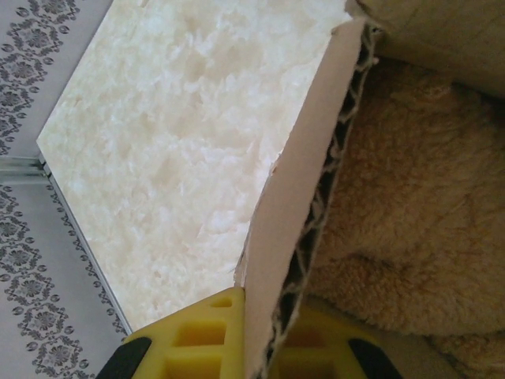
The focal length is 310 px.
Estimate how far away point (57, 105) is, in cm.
56.0
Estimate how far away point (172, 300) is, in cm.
44.4
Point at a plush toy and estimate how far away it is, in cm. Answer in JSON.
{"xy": [410, 214], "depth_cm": 13.4}
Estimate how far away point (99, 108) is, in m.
0.50
